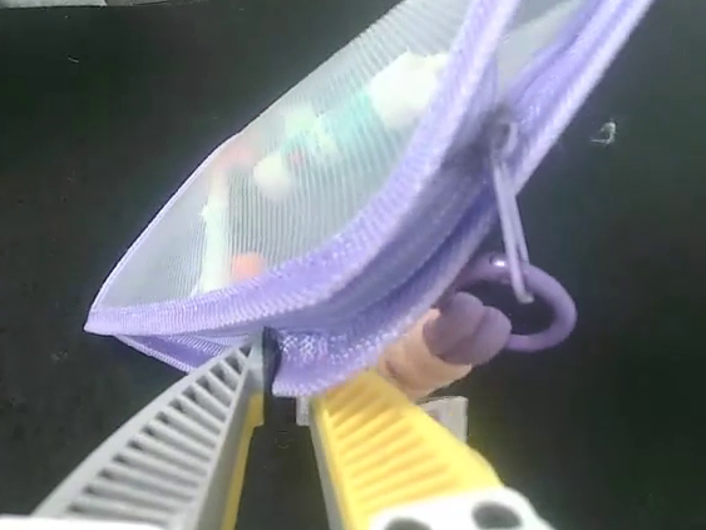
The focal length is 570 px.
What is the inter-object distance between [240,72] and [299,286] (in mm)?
266

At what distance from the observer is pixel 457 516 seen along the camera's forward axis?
0.076 metres

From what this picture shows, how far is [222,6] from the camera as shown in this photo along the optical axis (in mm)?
370

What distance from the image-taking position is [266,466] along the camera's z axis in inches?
9.20

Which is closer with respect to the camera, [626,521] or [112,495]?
[112,495]

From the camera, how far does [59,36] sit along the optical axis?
330 millimetres

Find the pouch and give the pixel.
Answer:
(361, 181)

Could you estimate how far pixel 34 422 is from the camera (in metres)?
0.224

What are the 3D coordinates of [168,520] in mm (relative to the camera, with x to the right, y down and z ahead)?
(-25, 35, 78)

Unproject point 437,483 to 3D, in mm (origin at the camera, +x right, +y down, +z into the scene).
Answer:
(13, 33, 87)

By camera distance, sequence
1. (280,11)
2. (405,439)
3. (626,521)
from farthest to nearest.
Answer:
(280,11) > (626,521) > (405,439)

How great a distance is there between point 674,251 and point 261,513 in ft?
0.876

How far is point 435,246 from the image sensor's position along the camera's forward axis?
0.117m

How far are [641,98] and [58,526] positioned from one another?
43.2 cm

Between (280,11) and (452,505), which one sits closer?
(452,505)

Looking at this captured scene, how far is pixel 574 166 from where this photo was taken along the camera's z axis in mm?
356

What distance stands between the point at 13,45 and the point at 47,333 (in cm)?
18.6

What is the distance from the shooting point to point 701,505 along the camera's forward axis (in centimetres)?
26.2
